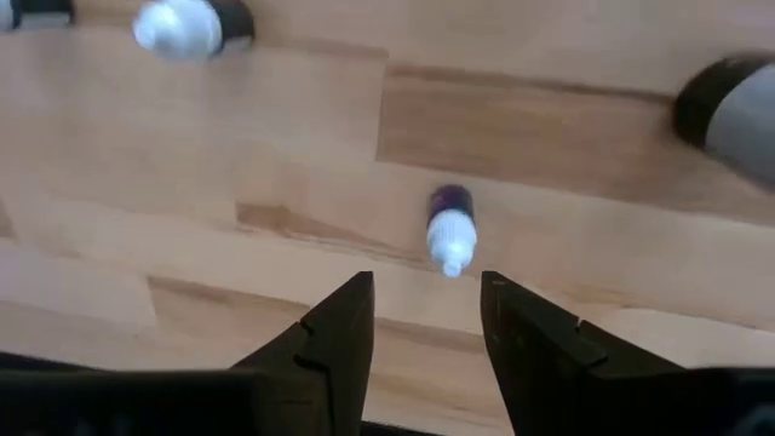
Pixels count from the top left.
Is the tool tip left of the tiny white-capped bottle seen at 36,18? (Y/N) N
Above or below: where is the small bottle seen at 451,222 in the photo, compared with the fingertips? Above
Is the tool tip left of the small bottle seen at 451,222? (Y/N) Y
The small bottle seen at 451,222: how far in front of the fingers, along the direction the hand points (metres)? Approx. 0.035 metres
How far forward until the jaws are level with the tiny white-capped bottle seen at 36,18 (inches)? Approx. 2.2 inches
